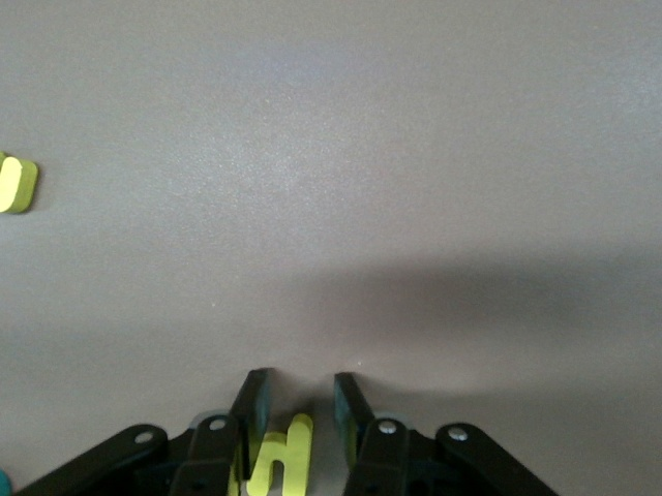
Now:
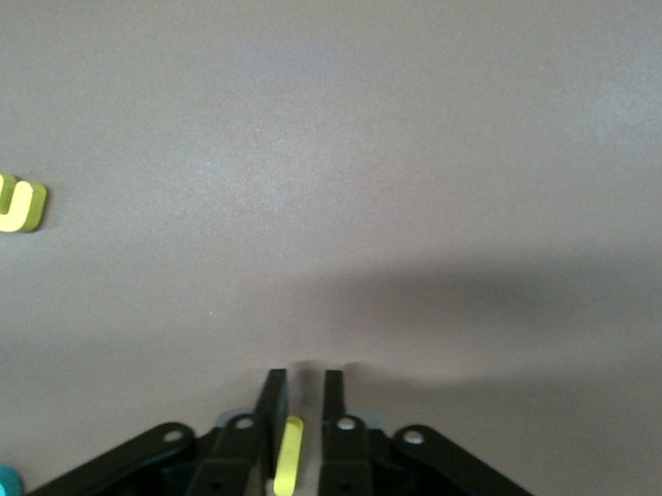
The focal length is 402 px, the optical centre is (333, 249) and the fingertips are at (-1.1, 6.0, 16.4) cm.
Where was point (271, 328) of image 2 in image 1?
[280, 322]
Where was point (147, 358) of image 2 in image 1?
[144, 352]
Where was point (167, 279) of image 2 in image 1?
[166, 266]
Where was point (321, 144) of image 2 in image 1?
[327, 136]
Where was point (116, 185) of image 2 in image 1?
[112, 162]
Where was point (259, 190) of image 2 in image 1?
[268, 169]
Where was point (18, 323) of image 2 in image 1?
[6, 312]
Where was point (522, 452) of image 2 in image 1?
[554, 466]
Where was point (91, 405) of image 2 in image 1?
[84, 403]
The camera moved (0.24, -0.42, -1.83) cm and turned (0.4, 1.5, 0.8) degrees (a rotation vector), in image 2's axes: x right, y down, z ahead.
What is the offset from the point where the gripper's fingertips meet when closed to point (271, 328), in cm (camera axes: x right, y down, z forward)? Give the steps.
Match in image 1: (280, 322)
Lens distortion: small
Corrected for the turn = (280, 322) rotated by (-0.4, -1.5, -0.8) degrees = (270, 326)
Shift in y = 326 - 328 = -2 px, too small to triangulate
Depth by eye ~ 17.6 cm
Right of the camera = (x - centre x) * depth / focal length = (271 - 333) * 17.6 / 402 = -2.7 cm
Down from the camera = (y - centre y) * depth / focal length = (328 - 249) * 17.6 / 402 = 3.5 cm
Offset = (right, down, depth) - fingertips = (-2.7, 3.5, 17.6) - (-1.1, 6.0, 16.4) = (-1.6, -2.5, 1.2) cm
Would closing now pinch that exact spot? no
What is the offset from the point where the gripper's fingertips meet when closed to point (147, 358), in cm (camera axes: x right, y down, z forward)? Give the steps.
Match in image 1: (144, 352)
Lens distortion: small
Corrected for the turn = (144, 352) rotated by (-0.4, -1.5, -0.8) degrees = (132, 359)
Shift in x = 132 - 147 = -15 px
Pixels from centre = 132 - 333 = -201 px
Depth = (focal length * move right - pixels from centre * move ahead) / shift = (402 * 0.24 - (-201) * (-1.83)) / (-15) = (96.48 - 367.83) / (-15) = -271.35 / (-15) = 18.1 cm
Right of the camera = (x - centre x) * depth / focal length = (147 - 333) * 18.1 / 402 = -8.4 cm
Down from the camera = (y - centre y) * depth / focal length = (358 - 249) * 18.1 / 402 = 4.9 cm
Offset = (right, down, depth) - fingertips = (-8.4, 4.9, 18.1) - (-1.1, 6.0, 16.4) = (-7.3, -1.1, 1.7) cm
Would closing now pinch that exact spot? no
